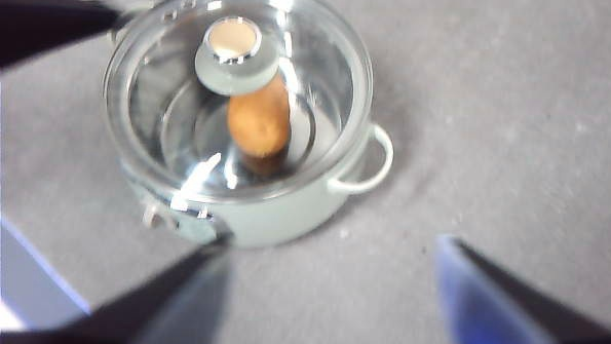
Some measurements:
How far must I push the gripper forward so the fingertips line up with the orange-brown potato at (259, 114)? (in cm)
31.0 cm

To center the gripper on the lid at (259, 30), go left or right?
left

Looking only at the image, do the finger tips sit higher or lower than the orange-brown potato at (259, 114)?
lower

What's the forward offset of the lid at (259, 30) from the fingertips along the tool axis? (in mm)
270 mm

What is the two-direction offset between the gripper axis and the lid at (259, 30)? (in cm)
left: 6.2 cm and up: 3.1 cm

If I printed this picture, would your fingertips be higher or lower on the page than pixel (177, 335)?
higher

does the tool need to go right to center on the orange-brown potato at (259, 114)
no

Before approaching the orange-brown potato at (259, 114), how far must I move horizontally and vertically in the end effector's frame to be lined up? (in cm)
left: 7.3 cm and down: 5.1 cm

